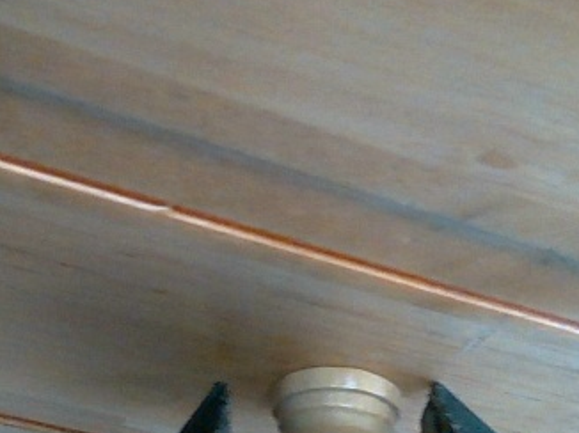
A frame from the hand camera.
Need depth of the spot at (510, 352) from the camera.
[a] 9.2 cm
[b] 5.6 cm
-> a
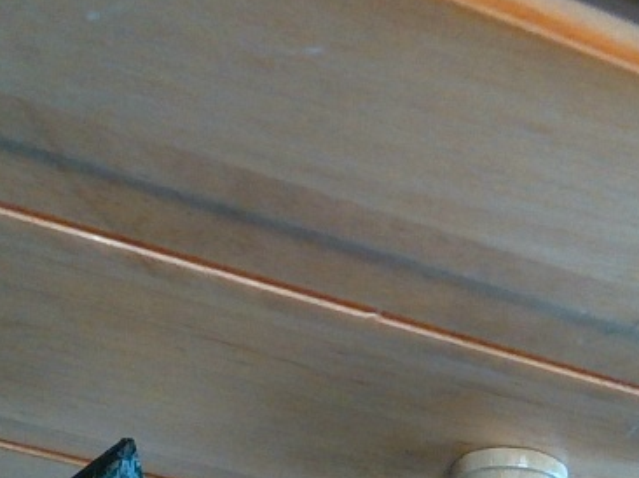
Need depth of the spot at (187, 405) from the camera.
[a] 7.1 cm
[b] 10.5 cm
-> b
